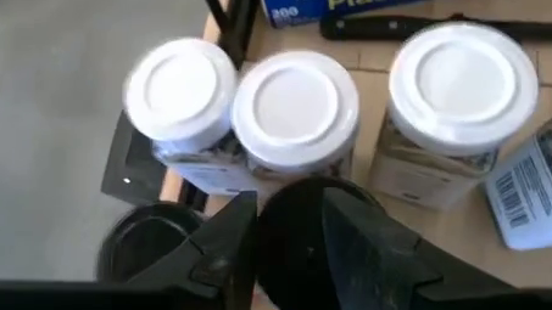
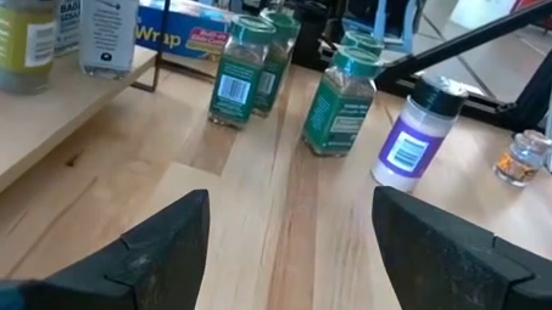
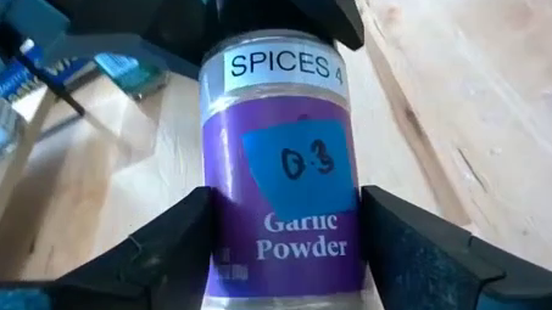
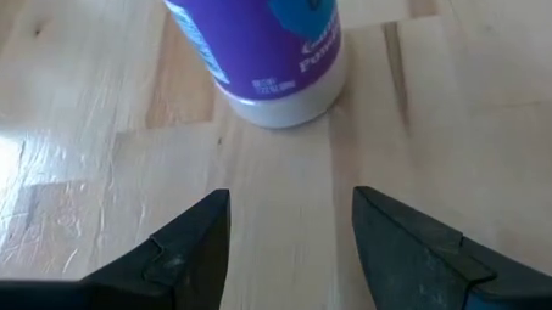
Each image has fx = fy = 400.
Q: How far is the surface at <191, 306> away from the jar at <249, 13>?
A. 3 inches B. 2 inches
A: A.
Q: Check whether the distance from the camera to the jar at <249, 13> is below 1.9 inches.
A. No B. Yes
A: A.
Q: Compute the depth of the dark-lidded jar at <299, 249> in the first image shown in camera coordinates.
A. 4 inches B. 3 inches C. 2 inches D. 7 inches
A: A.
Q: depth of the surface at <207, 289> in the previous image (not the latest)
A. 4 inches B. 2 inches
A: A.
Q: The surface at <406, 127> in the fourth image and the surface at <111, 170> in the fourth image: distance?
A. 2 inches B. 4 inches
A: B.
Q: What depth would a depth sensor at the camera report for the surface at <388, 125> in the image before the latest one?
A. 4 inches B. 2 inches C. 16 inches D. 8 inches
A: D.
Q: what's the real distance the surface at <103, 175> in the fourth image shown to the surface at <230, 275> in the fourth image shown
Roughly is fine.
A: 3 inches
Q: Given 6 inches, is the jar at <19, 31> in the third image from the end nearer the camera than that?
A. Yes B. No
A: B.
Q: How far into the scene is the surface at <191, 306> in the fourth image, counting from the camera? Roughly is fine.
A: 3 inches
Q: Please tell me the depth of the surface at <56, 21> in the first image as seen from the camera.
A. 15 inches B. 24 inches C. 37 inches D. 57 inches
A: D.
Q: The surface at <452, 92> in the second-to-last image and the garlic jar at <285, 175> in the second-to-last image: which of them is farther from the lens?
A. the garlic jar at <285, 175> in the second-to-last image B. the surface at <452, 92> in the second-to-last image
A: B.
